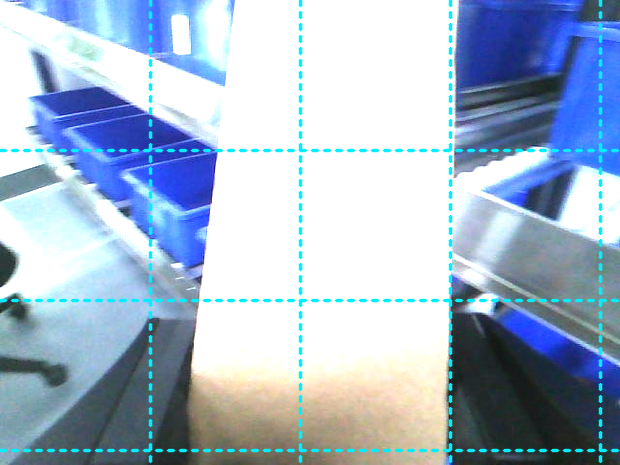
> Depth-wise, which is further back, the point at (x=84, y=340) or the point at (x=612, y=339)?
point at (x=84, y=340)
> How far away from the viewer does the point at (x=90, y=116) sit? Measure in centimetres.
177.1
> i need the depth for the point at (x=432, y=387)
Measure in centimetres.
8.6
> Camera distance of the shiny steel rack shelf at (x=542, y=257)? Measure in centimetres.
45.4
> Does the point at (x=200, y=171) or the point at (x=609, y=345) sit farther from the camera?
point at (x=200, y=171)
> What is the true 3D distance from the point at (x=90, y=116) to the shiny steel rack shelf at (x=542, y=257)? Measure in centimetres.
171.8
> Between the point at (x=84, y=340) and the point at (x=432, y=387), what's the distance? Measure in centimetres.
162.0
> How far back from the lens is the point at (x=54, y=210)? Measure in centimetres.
214.5
